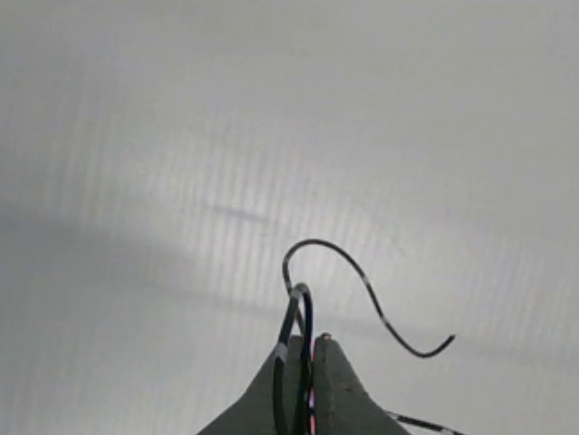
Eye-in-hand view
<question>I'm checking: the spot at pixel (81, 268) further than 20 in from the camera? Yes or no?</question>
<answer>no</answer>
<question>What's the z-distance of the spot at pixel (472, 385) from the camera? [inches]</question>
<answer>11.0 in</answer>
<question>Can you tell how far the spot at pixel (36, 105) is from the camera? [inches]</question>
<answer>9.2 in</answer>
